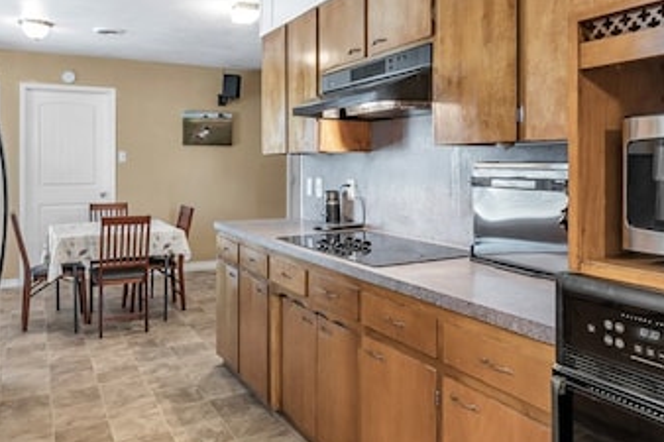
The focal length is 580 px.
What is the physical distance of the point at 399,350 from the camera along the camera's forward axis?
1935mm

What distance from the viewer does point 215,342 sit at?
421cm

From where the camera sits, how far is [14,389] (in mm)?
3432

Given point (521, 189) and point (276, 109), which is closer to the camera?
point (521, 189)

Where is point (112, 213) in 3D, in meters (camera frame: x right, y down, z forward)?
(-2.25, -0.10, 5.91)

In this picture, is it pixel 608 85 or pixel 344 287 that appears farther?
pixel 344 287

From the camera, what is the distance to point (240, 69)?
7018 millimetres

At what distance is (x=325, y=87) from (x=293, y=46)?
0.53m

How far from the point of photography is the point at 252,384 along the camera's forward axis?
126 inches

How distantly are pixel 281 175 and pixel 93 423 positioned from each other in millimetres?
4731

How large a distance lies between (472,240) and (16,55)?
17.8 ft

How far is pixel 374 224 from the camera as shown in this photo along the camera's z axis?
10.6ft

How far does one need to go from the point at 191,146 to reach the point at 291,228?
391cm

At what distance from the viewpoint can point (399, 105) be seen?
2247 millimetres

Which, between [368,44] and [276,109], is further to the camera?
[276,109]

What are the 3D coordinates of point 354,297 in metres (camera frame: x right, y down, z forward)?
(0.08, 0.27, 2.18)

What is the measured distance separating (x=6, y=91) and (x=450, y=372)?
226 inches

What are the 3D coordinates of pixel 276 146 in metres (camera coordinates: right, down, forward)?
(-0.36, -0.49, 3.66)

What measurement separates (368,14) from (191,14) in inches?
92.8

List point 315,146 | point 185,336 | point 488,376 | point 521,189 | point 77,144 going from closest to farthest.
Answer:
point 488,376 → point 521,189 → point 315,146 → point 185,336 → point 77,144

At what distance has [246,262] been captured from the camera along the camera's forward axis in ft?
10.4

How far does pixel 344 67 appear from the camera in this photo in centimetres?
284

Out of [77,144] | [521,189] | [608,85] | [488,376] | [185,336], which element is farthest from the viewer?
[77,144]
